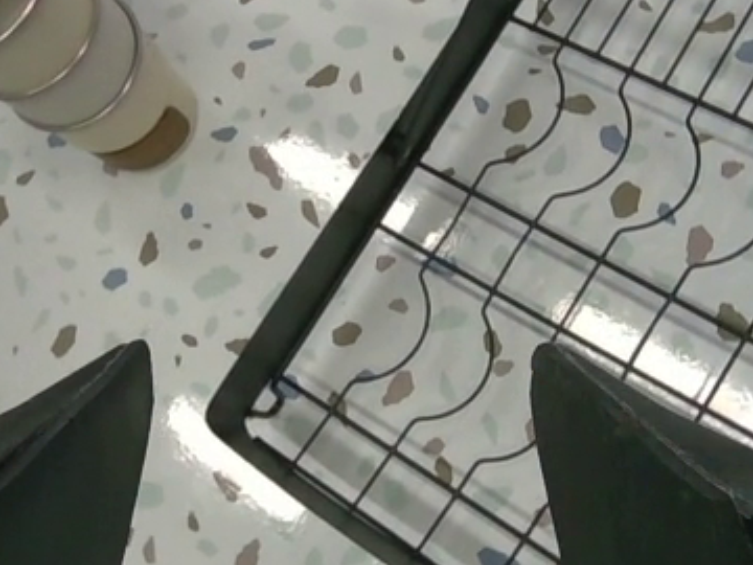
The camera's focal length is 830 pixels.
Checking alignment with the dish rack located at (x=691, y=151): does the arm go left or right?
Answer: right
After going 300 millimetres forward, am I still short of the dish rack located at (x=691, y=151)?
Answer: No.
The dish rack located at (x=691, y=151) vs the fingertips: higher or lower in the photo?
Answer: Higher.
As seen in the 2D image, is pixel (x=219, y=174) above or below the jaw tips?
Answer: Above.
